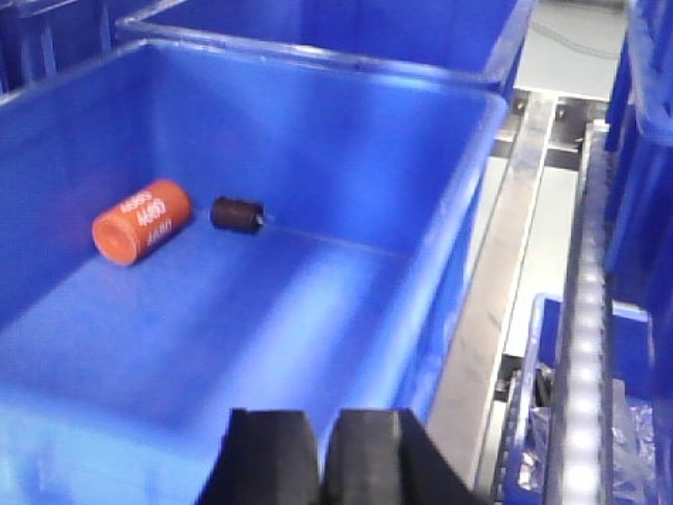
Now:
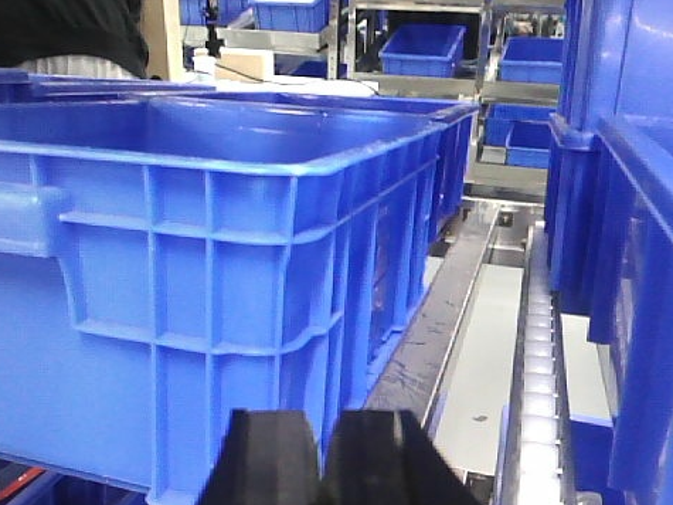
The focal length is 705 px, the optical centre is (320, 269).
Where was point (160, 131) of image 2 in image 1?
[167, 78]
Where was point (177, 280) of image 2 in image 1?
out of view
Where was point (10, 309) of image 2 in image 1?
out of view
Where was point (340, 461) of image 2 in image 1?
on the gripper
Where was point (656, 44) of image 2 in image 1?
out of view
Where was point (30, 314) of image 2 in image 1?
out of view
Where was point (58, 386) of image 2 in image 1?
out of view
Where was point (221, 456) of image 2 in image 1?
on the gripper
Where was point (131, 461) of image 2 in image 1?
out of view
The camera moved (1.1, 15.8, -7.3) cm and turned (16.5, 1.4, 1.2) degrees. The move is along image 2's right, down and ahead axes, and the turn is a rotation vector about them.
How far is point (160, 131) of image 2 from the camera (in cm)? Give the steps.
Match in image 1: (167, 78)
Lens distortion: small
With the camera's turn undone = (167, 78) rotated by (-16.5, -1.4, -1.2) degrees = (153, 288)
Shift in y = 288 − 131 = 157 px
Pixels from centre = 288 − 269 = 19 px
Depth = (focal length × move down − pixels from centre × move ahead) ÷ shift = (705 × 15.8 − 19 × (-7.3)) ÷ 157 = (11139 − (-138.7)) ÷ 157 = 11277.7 ÷ 157 = 71.8 cm
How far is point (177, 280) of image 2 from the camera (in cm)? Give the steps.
Match in image 1: out of view, so can't triangulate
Estimated depth ≈ 28.3 cm
